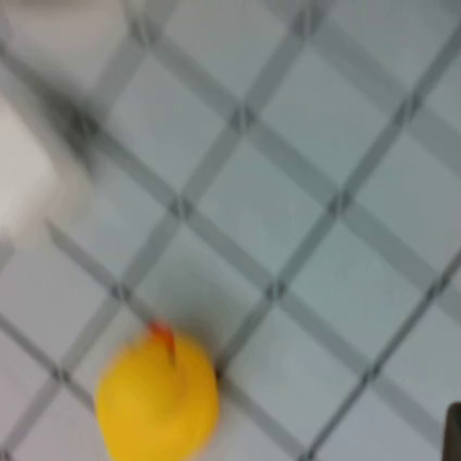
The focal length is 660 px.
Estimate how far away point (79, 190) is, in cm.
28.1
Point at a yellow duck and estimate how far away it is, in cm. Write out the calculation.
Pixel: (156, 403)
Endpoints: (108, 452), (205, 355)
Size in the image = √((205 - 108)² + (452 - 355)²) = 137 px
True size ≈ 5.2 cm
Depth = focal length · true size / size in the image = 660 · 5.2 / 137 = 25.1 cm
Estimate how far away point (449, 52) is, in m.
0.275
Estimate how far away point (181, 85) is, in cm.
28.4
